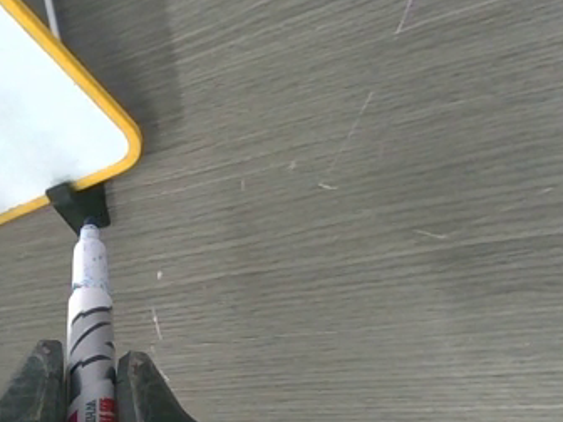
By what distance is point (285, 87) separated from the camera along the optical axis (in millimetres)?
340

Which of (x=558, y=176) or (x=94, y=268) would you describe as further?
(x=558, y=176)

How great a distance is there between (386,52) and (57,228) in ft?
0.629

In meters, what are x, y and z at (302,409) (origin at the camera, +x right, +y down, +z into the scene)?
(0.009, 0.090, 0.333)

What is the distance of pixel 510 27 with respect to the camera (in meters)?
0.306

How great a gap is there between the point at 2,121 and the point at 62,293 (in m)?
0.108

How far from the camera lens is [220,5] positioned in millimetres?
353

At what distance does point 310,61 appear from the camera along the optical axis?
0.335 metres

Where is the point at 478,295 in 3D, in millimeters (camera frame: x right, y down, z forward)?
(74, 34, 306)

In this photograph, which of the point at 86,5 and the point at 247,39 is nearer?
the point at 247,39

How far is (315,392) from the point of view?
1.083ft

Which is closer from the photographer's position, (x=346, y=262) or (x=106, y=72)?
(x=346, y=262)

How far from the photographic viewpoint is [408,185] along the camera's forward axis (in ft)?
1.042

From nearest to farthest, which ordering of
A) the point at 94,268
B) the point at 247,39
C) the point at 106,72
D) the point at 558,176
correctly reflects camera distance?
the point at 94,268 → the point at 558,176 → the point at 247,39 → the point at 106,72

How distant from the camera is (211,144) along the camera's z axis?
35.4 cm

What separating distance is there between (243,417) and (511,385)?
116 millimetres

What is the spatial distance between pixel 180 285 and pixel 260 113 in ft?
0.301

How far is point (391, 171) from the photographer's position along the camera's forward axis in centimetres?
32.1

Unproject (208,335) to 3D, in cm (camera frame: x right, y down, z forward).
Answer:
(-3.6, 6.1, 35.2)

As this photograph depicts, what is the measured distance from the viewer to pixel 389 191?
32.1 cm

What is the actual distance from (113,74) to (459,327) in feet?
0.683

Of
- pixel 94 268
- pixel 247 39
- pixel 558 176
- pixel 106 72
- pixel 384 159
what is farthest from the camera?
pixel 106 72

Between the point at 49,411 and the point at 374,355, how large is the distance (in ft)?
0.767
